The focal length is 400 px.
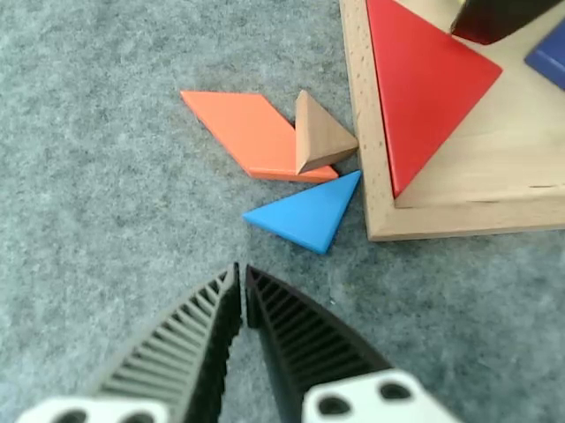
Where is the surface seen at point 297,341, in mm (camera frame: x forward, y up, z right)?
(93, -30, 4)

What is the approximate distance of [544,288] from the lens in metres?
0.143

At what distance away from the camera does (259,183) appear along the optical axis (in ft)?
0.533

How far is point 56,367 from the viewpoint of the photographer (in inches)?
5.89

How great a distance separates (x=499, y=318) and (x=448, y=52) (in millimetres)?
102

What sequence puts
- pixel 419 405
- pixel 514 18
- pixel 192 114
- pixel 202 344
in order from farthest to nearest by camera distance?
1. pixel 192 114
2. pixel 514 18
3. pixel 202 344
4. pixel 419 405

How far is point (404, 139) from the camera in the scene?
0.486ft

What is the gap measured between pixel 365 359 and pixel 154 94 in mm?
145

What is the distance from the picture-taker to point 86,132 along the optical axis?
17.6cm

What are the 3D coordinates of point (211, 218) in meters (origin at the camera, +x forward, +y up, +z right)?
(0.161, -0.002, -0.028)

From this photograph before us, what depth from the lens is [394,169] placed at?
0.146 metres

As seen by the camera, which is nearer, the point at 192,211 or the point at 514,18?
the point at 514,18

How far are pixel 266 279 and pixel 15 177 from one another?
127mm

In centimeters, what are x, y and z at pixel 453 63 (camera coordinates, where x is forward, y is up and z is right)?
(15.4, 5.8, 6.7)

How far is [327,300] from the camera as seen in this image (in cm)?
14.8

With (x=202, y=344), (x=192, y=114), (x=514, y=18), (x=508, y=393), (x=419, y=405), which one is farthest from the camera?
(x=192, y=114)

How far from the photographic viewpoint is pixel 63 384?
0.148 m

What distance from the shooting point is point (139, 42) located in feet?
0.609

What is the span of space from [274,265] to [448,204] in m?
0.069

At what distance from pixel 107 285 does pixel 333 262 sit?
0.089 m

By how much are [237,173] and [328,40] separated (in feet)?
0.238

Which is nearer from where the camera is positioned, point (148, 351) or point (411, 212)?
point (148, 351)

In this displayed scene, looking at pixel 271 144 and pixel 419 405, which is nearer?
pixel 419 405
